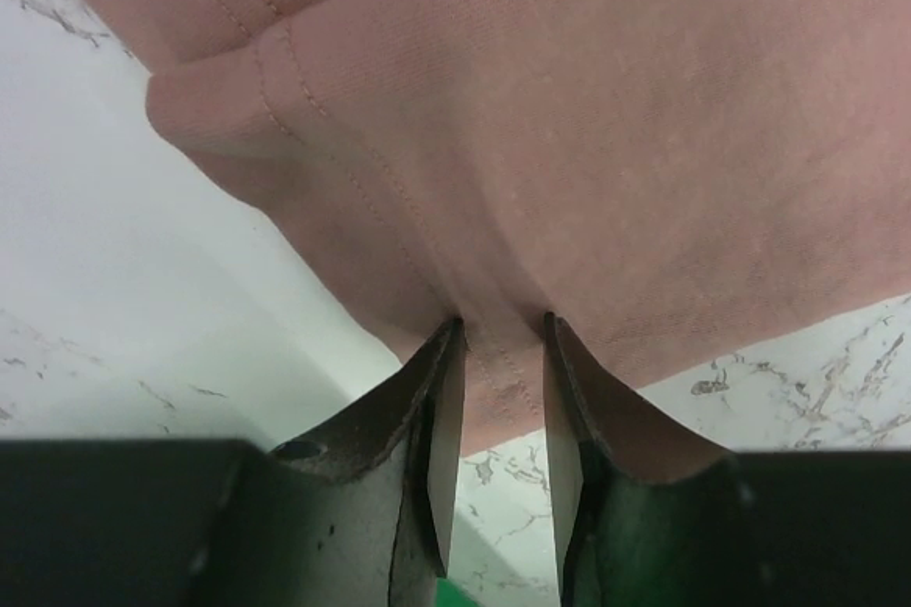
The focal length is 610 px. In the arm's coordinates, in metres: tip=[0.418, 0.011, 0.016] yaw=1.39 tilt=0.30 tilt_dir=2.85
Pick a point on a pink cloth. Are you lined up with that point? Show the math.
Pink cloth: pixel (680, 114)
Spot straight below the gripper: (501, 329)
Gap right in the image ≈ 0.036 m
Gap up in the image ≈ 0.055 m
Image right, in the arm's axes = (cos(yaw), sin(yaw)) = (cos(1.39), sin(1.39)) = (0.180, 0.984)
Image up, in the arm's axes = (-sin(yaw), cos(yaw)) = (-0.984, 0.180)
Move = gap right * image right + gap up * image up = 0.036 * (0.180, 0.984) + 0.055 * (-0.984, 0.180) = (-0.048, 0.045) m
Target = tip + move = (0.418, 0.011) + (-0.048, 0.045) = (0.370, 0.056) m
Length of the move = sqrt((-0.048)^2 + 0.045^2) = 0.066 m
Lined up (within 0.02 m)? 0.066 >= 0.02, so no
